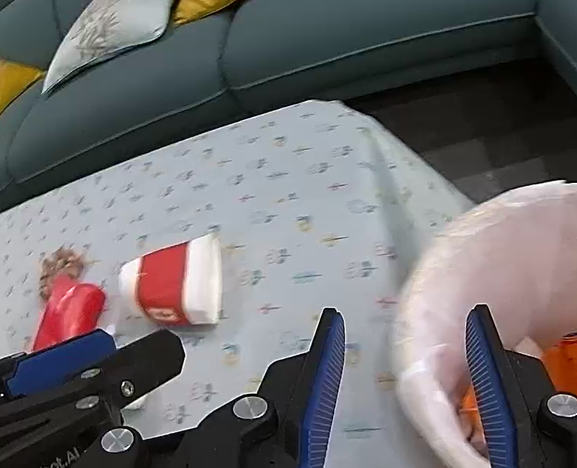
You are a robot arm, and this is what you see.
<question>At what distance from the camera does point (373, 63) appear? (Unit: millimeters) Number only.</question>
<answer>877</answer>
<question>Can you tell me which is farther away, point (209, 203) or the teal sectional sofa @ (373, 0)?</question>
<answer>teal sectional sofa @ (373, 0)</answer>
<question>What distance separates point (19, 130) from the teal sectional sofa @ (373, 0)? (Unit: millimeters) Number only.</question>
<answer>1016</answer>
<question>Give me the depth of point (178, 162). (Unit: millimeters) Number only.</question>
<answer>558</answer>
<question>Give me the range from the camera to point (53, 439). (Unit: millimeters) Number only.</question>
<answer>90</answer>
